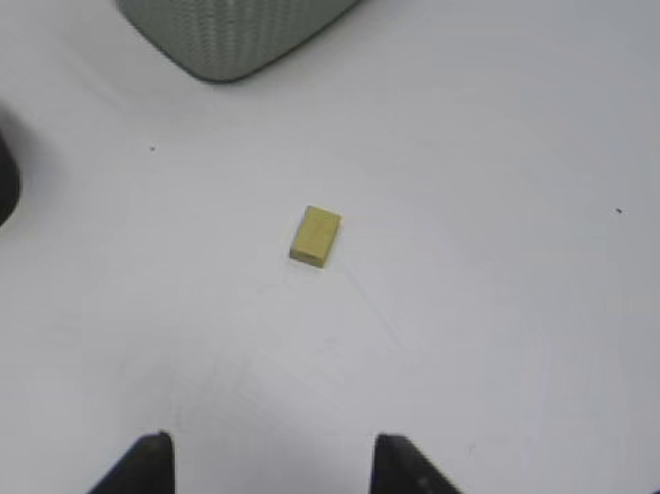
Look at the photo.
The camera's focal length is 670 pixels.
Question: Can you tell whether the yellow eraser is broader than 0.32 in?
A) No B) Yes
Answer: B

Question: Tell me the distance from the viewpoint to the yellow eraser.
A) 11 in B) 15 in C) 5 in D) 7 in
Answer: B

